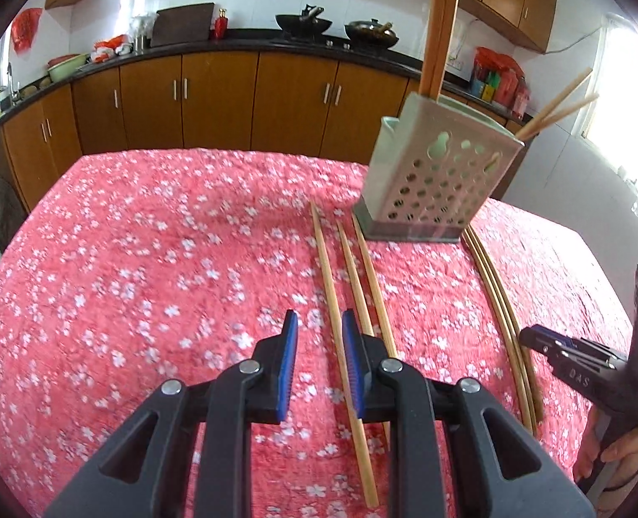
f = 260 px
From the camera, how far is the point at (279, 222)? No need to be exact. Tell me briefly. Answer: Estimated at 24 cm.
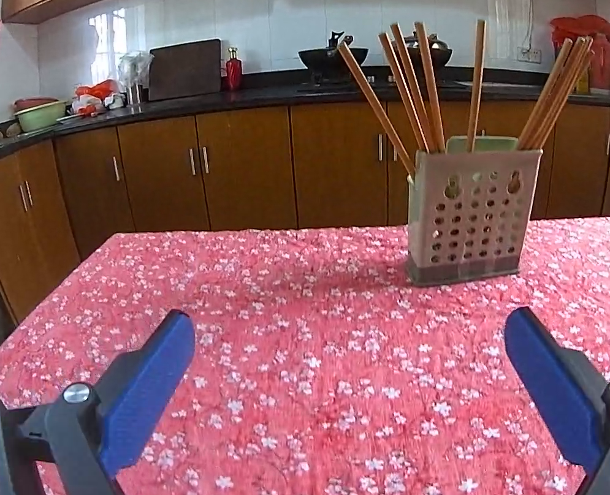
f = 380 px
From the camera, how far is the point at (496, 394)? No need to be exact. Tell me briefly. Answer: Estimated at 24 cm.
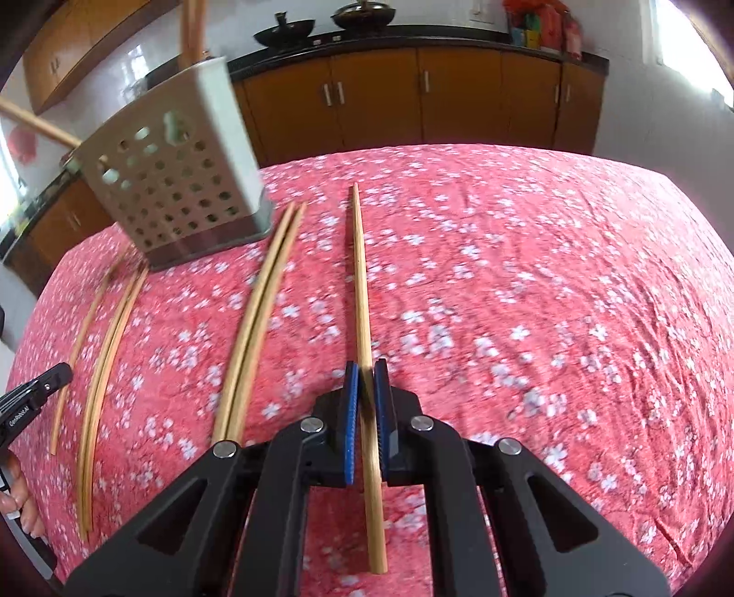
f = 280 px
From the camera, how far is the point at (270, 293)? No need to be exact. Tell me briefly. Answer: Estimated at 17 cm.
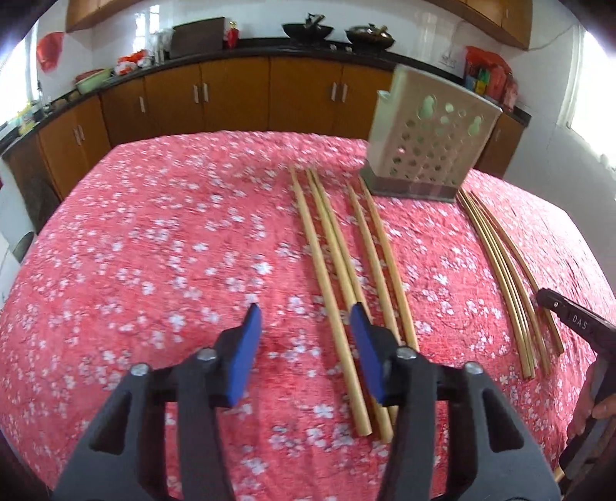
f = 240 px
From the camera, how far is the point at (181, 259)? No need to be exact. Tell me briefly. Answer: Estimated at 17 cm.
